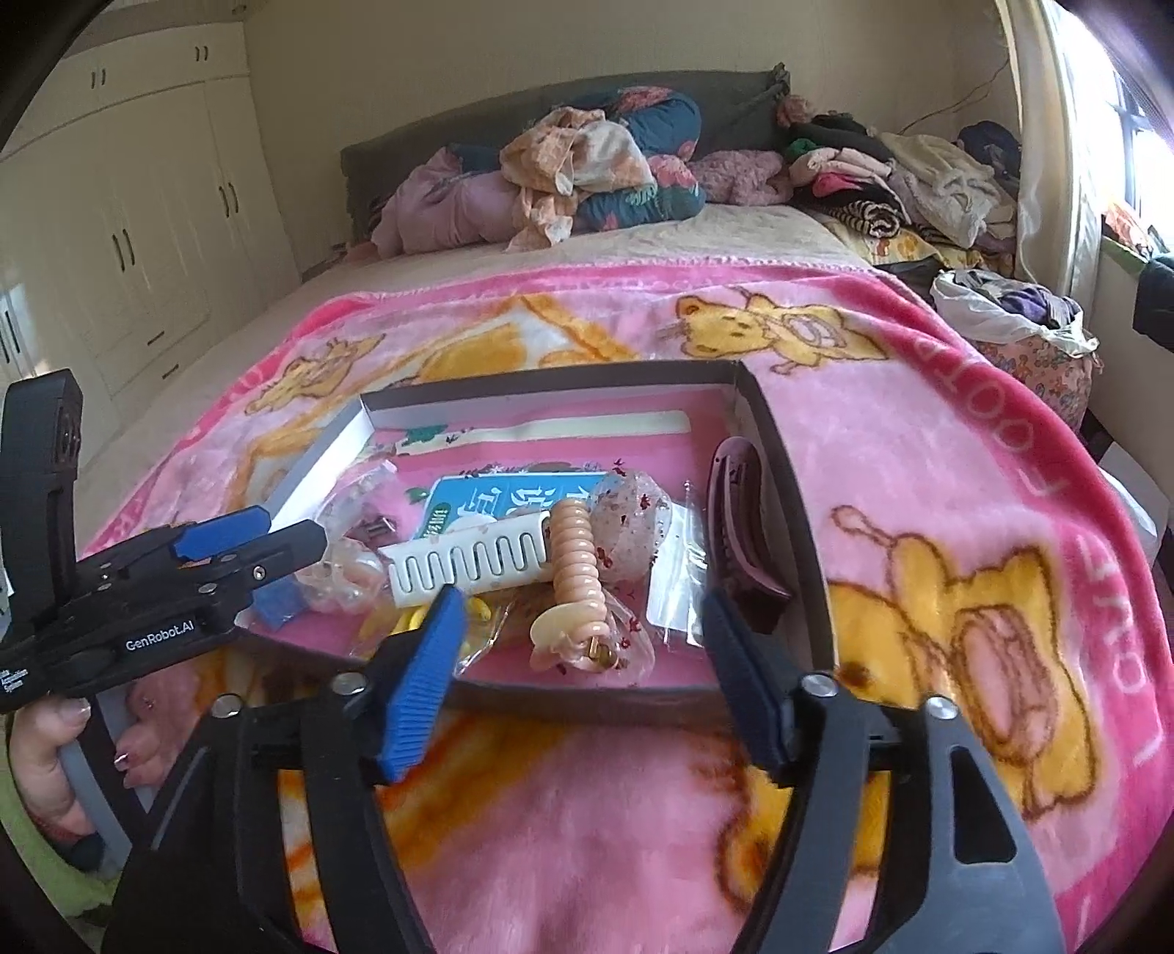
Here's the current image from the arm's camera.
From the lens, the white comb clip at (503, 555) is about 18cm away.
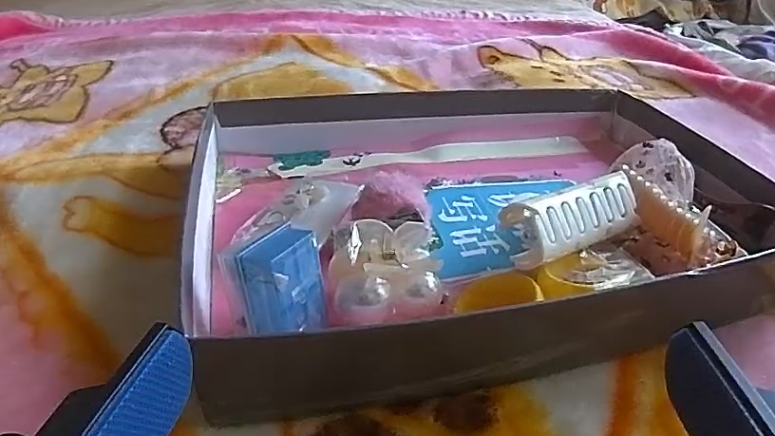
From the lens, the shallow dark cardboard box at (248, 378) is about 17cm away.
